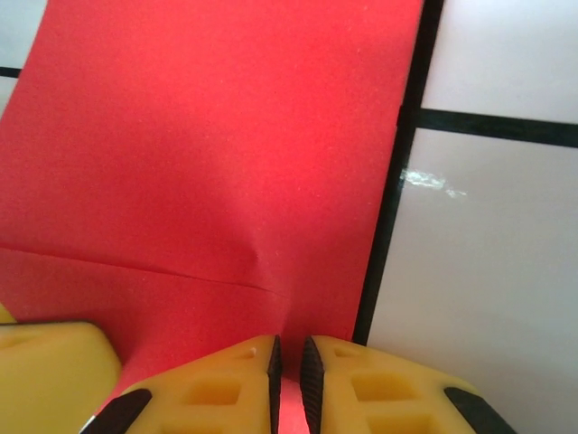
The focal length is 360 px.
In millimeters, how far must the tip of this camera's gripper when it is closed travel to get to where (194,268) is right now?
38

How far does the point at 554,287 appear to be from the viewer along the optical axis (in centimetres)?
6.4

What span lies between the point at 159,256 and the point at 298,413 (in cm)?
6.1

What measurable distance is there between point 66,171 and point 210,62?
6.8 centimetres

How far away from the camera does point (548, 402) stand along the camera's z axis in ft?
0.218

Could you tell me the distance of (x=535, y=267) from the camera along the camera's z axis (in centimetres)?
6.5

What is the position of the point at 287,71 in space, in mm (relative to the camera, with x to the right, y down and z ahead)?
(0, -35, 85)

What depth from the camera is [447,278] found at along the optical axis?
7.3 cm

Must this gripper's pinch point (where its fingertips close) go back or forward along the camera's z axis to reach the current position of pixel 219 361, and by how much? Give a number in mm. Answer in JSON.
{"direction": "back", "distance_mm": 18}

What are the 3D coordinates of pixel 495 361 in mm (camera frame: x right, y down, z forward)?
(41, 28, 70)

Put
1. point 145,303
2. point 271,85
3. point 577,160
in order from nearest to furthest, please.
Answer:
point 577,160, point 271,85, point 145,303

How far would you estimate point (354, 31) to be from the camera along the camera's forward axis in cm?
7.7

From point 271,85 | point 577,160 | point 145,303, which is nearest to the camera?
point 577,160

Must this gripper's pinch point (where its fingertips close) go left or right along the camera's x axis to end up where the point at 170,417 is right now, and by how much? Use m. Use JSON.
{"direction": "left", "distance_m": 0.021}

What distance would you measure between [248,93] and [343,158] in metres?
0.030

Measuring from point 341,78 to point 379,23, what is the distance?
0.51 inches

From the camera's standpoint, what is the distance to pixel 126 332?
11.9cm

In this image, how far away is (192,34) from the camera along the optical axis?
0.095 meters

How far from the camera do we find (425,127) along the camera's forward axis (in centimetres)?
7.1

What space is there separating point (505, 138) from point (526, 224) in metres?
0.016

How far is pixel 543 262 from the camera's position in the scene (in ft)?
0.210

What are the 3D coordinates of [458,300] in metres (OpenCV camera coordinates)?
(0.035, 0.016, 0.072)

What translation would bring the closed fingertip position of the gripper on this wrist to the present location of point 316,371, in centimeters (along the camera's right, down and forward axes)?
(0.4, -0.2, -1.6)

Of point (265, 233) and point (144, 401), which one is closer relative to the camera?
point (144, 401)

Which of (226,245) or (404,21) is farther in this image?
(226,245)

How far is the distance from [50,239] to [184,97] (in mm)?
76

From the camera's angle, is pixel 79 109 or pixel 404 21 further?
pixel 79 109
